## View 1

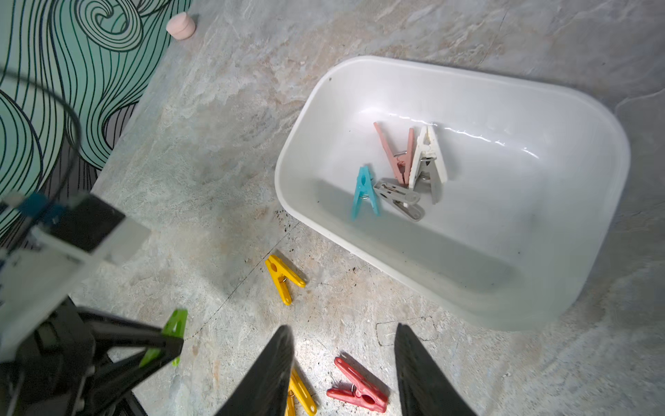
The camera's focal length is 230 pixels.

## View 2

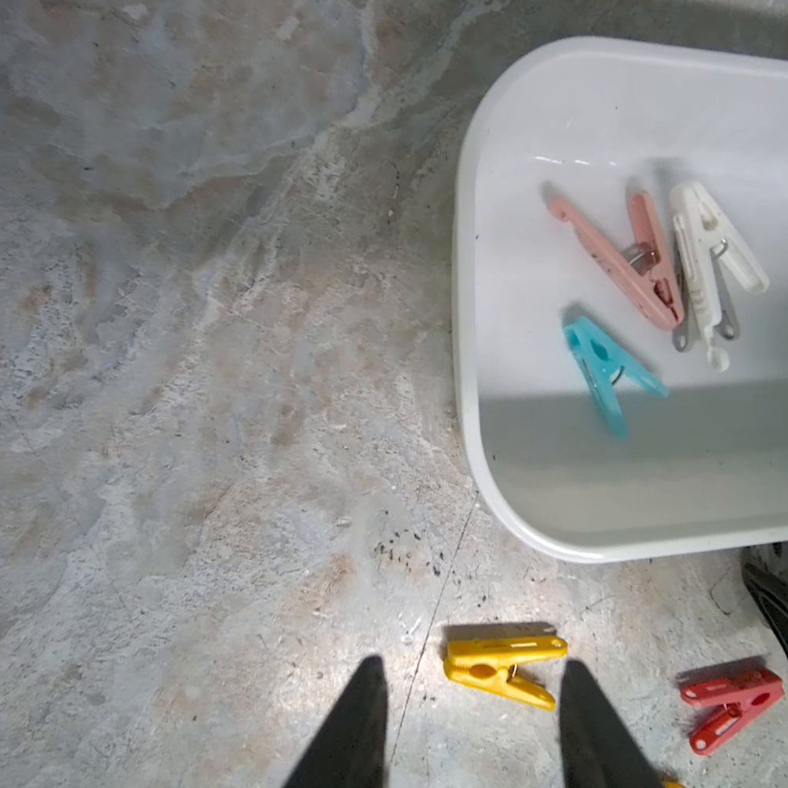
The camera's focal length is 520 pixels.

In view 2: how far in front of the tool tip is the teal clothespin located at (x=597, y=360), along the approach 6.1 inches.
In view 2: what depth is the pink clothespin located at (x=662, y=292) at 9.7 inches.
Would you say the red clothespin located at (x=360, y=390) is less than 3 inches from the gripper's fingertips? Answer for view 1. No.
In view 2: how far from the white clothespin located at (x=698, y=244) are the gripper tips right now 8.2 inches.
